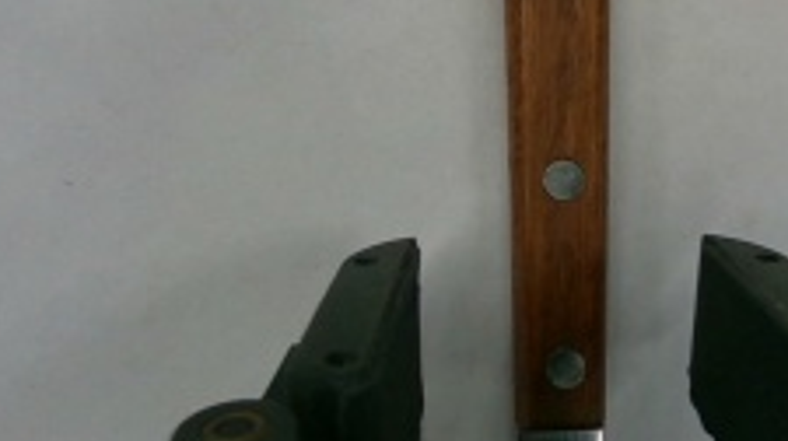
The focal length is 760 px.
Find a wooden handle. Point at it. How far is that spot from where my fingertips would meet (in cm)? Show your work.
Where the fingertips would meet: at (561, 295), depth: about 11.4 cm
Wooden handle: at (572, 327), depth: about 11.0 cm
Ahead = object depth - fingertip depth = 11.0 - 11.4 = -0.4 cm
Right of the fingertips: about 0.1 cm
Down from the fingertips: about 0.4 cm
Distance = sqrt(ahead^2 + right^2 + down^2) = sqrt((-0.4)^2 + 0.1^2 + 0.4^2) = 0.6 cm
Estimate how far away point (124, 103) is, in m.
0.116
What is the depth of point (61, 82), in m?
0.116
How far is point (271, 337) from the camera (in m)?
0.118
